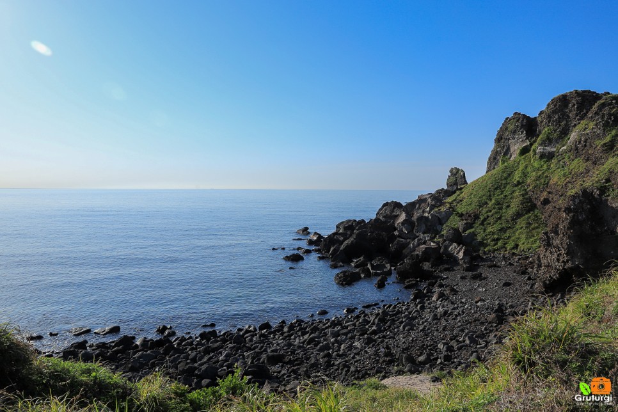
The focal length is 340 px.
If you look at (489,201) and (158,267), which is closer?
(158,267)

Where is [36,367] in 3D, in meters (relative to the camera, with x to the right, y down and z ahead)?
(-7.93, 4.70, 10.03)

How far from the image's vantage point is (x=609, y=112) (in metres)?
50.1

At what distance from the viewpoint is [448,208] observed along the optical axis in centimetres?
5928

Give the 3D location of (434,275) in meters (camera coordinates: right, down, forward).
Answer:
(14.15, 7.85, 38.97)

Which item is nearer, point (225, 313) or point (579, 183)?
point (225, 313)

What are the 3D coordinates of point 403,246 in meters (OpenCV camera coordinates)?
(13.64, 5.87, 49.78)

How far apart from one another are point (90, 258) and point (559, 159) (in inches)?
2945

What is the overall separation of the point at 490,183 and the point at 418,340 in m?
49.2

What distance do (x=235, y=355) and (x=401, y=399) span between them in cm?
1249

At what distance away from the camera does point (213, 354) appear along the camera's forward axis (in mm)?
21844

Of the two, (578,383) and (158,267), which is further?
(158,267)

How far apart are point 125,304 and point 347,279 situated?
22.6 meters

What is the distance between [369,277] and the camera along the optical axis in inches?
1631

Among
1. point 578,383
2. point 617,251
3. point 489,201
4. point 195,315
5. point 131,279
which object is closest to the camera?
point 578,383

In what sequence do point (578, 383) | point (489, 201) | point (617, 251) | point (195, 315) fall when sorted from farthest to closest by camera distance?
1. point (489, 201)
2. point (195, 315)
3. point (617, 251)
4. point (578, 383)

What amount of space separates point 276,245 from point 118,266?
26.3 m

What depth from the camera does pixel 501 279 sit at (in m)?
33.7

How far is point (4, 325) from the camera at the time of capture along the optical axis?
1055 centimetres

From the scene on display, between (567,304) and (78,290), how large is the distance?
41313mm

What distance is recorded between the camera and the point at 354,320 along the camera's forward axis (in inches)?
1065

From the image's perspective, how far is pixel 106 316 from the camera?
96.1 ft

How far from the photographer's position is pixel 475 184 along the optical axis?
66.4 meters
